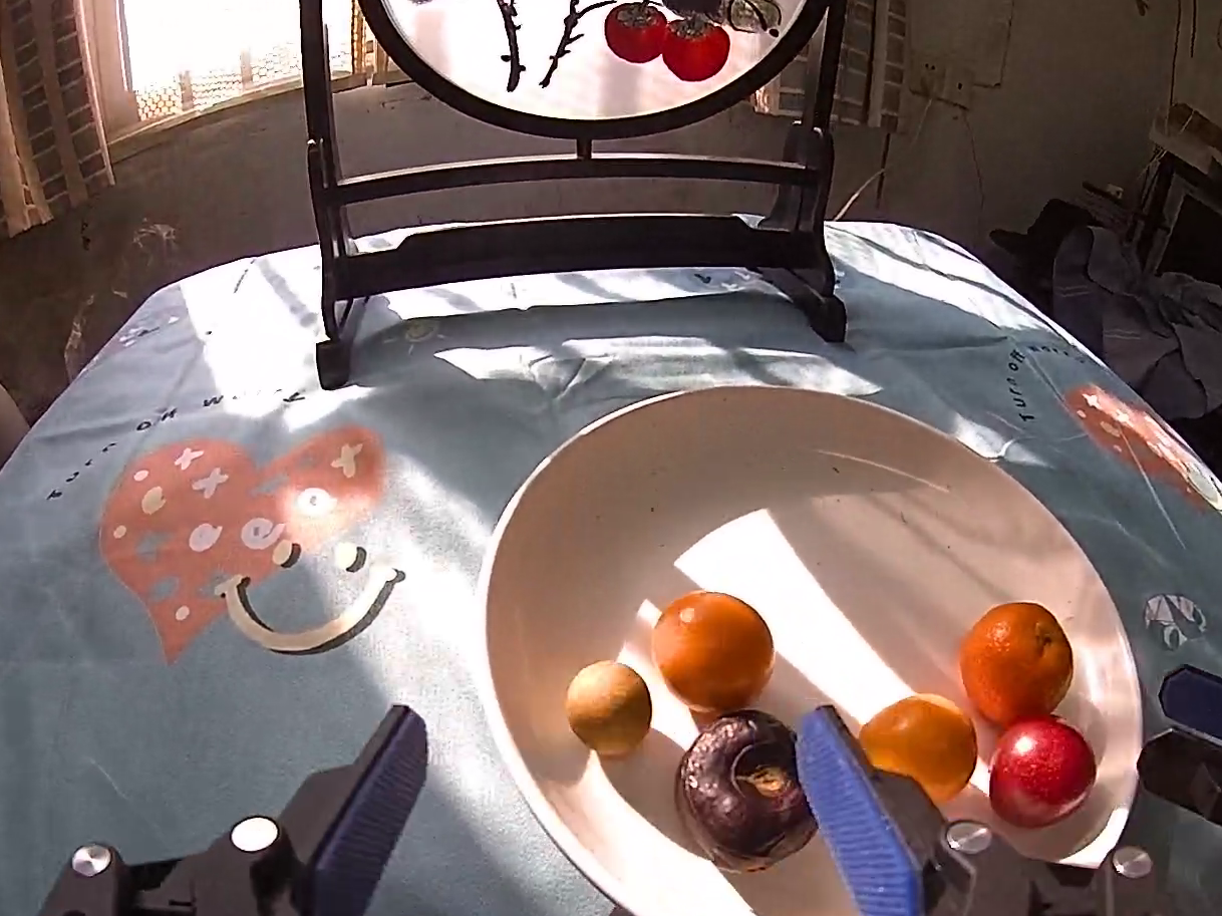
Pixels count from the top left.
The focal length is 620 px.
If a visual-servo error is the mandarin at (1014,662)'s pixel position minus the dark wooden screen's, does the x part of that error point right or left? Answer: Right.
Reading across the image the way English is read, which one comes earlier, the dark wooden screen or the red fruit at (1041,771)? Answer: The dark wooden screen.
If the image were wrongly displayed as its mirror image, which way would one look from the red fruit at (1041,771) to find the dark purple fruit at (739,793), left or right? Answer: Right.
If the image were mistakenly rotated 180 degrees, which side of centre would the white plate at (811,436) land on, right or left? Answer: Left.
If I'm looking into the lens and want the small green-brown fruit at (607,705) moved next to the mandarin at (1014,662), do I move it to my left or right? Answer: Left.
